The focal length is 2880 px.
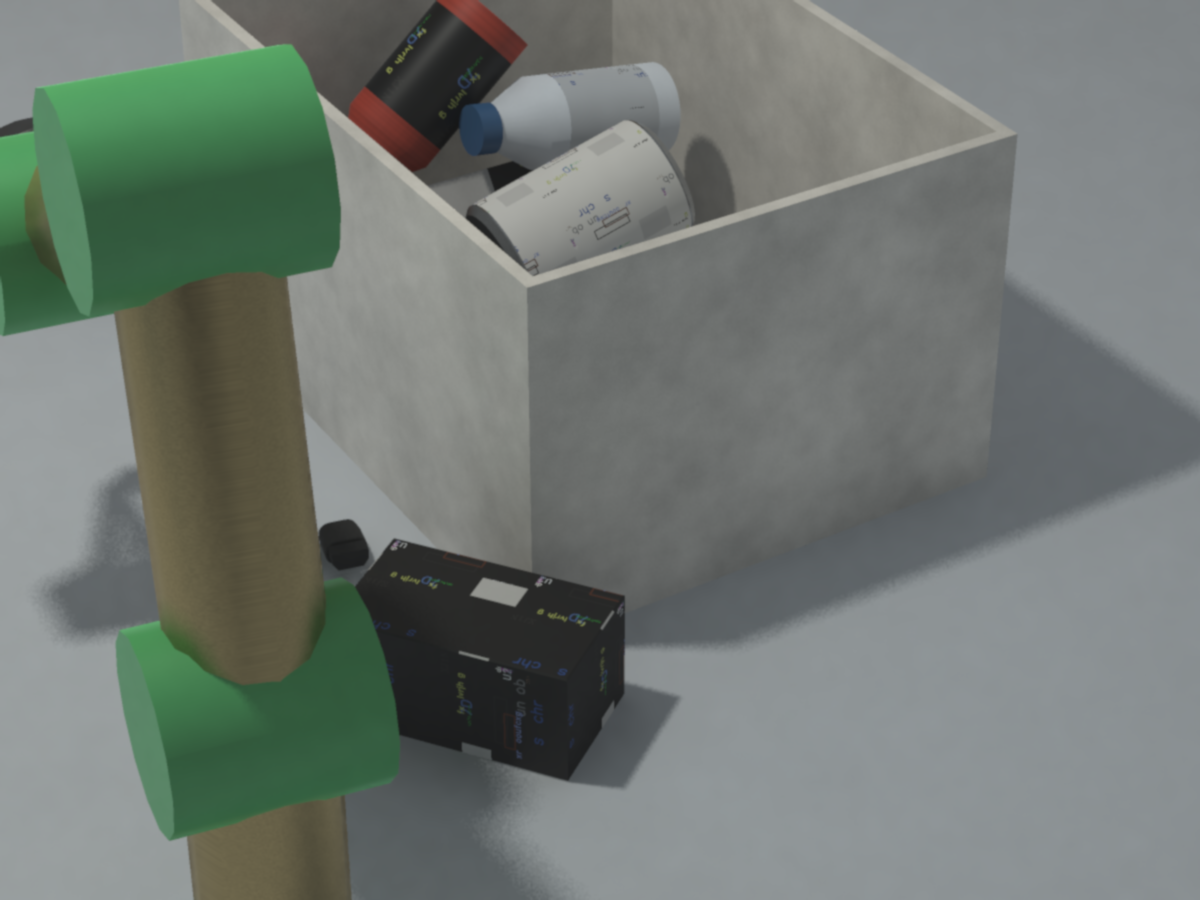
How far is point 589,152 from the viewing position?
1585mm

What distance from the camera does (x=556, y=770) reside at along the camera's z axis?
1422 mm

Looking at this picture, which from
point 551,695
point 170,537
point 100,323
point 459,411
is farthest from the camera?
point 100,323

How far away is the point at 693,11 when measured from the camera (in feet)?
5.75

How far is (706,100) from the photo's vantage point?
1.77m

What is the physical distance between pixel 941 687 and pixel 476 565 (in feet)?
0.81

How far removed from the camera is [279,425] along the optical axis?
108.7 cm

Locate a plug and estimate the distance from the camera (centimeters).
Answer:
(343, 544), 156.5 centimeters

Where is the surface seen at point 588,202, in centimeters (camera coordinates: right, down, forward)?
(-0.6, -13.5, 156.7)

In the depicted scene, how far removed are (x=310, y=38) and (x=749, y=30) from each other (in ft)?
0.86

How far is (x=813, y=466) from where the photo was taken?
5.117 ft

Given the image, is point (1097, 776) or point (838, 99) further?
point (838, 99)

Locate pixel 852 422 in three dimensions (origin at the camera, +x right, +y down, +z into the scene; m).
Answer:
(0.137, -0.015, 1.559)

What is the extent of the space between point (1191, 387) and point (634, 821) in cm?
51.3

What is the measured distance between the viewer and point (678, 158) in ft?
5.98

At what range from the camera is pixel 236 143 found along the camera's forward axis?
1.03 meters

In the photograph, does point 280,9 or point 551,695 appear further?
point 280,9

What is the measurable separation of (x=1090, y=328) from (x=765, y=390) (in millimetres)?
343

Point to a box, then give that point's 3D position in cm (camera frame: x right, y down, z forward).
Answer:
[496,656], at (-5.0, 10.1, 140.2)
